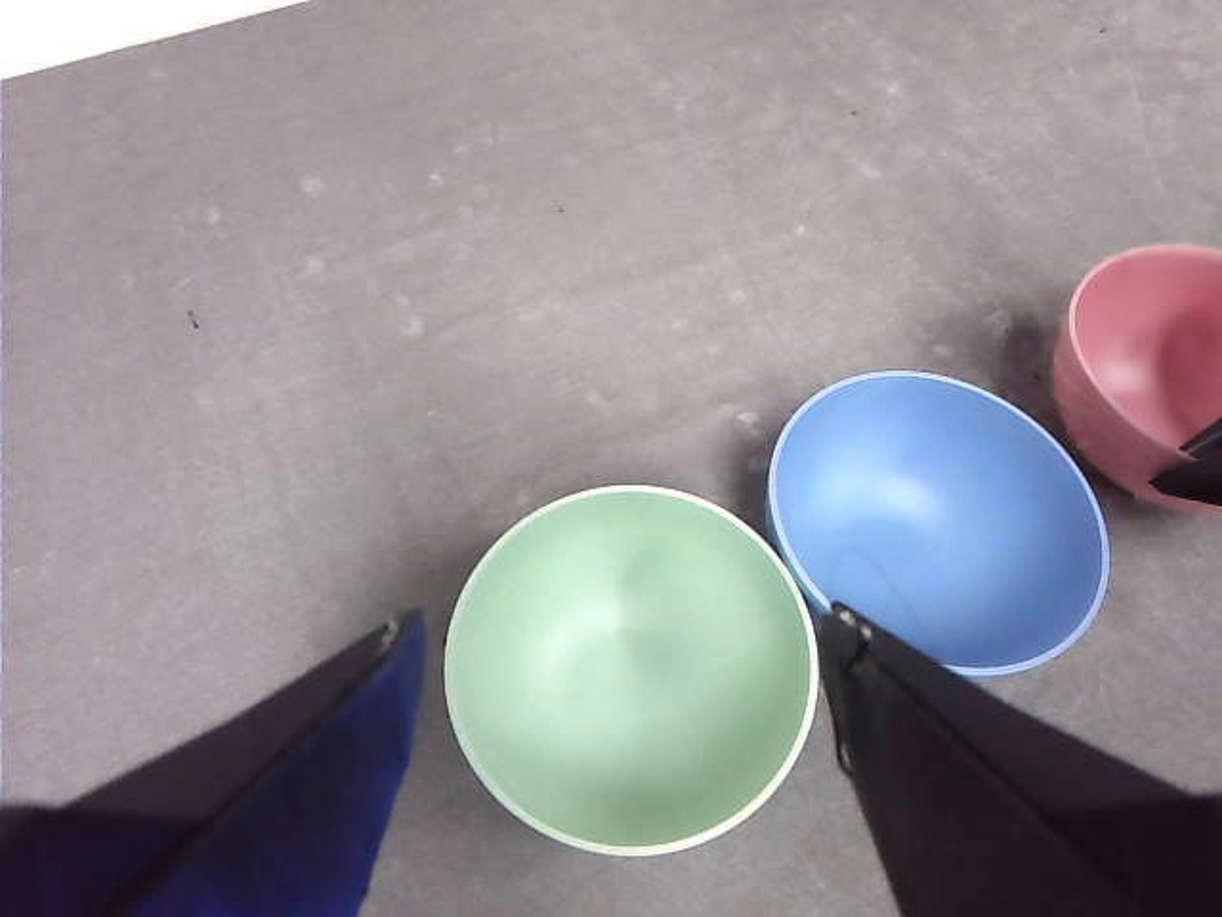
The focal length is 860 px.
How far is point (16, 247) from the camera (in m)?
0.562
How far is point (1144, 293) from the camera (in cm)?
49.1
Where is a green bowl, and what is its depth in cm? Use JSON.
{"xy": [634, 669], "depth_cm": 41.8}
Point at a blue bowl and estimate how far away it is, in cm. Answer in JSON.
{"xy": [930, 511], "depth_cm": 45.4}
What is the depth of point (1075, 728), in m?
0.410
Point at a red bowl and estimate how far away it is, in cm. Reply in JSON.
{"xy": [1138, 348], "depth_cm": 50.6}
